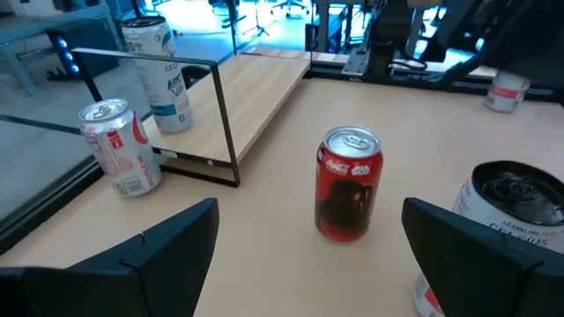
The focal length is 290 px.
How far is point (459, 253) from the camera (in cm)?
7.7
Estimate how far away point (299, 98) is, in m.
0.660
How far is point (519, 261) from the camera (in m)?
0.060
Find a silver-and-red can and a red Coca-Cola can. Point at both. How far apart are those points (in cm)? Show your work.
Silver-and-red can: at (112, 129), depth ~ 33.9 cm
Red Coca-Cola can: at (349, 152), depth ~ 27.1 cm
Difference across the image ~ 26.9 cm
Depth difference = 33.9 - 27.1 = 6.8 cm
Total distance = sqrt(difference across the image**2 + depth difference**2) = sqrt(26.9**2 + 6.8**2) = 27.7 cm
